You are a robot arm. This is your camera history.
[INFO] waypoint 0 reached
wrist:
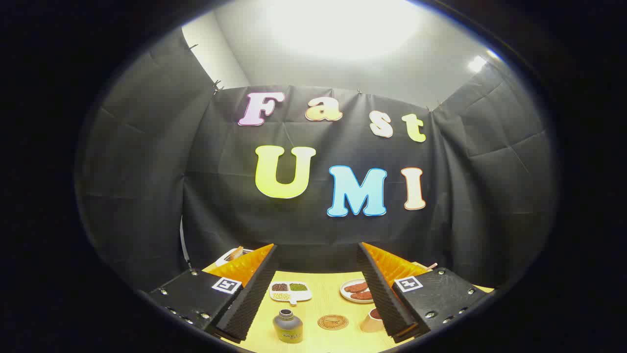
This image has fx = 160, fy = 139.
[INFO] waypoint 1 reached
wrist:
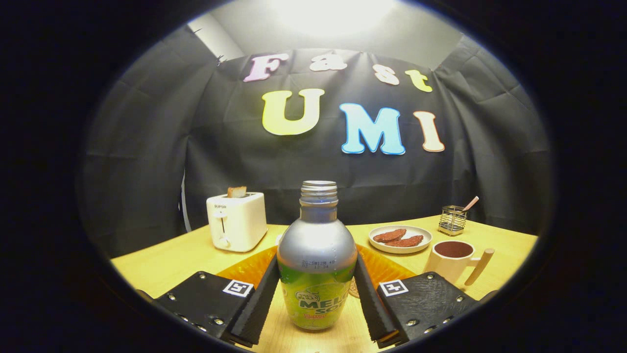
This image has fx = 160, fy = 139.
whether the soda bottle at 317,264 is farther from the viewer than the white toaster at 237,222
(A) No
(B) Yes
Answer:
A
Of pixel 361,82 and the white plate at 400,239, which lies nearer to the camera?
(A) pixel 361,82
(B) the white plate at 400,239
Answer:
B
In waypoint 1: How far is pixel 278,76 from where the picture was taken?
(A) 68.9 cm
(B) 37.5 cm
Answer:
A
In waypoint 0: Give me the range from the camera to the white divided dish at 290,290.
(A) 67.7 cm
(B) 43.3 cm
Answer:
B
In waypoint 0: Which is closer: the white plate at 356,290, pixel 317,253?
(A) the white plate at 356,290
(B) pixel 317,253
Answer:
A
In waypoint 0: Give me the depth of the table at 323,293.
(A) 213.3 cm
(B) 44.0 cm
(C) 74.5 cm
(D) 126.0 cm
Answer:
B
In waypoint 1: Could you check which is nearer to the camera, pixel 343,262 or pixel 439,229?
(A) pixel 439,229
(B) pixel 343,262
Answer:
B
